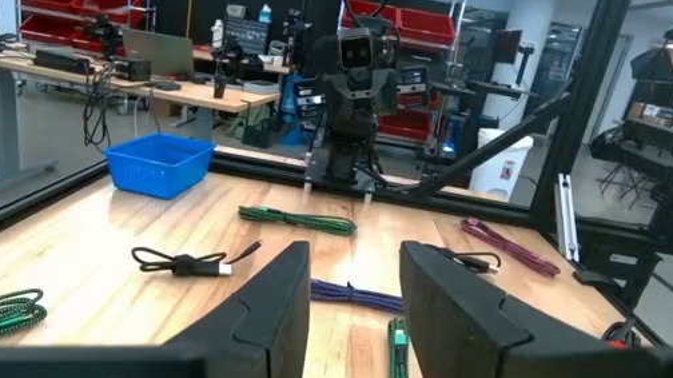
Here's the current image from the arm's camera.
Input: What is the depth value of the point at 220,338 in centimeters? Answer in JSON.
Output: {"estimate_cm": 6.0}
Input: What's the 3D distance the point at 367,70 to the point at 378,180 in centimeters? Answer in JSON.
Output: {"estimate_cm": 24.6}
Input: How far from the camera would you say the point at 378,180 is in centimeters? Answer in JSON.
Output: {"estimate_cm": 78.7}
